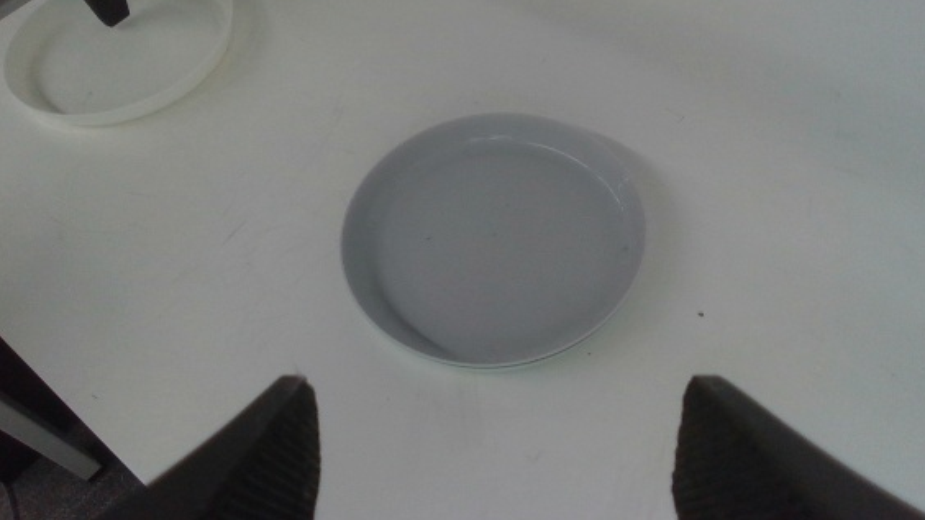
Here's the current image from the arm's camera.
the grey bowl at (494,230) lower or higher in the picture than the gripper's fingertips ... higher
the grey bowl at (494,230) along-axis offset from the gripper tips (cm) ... 32.6
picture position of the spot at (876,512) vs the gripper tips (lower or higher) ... lower
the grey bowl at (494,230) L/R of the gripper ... right
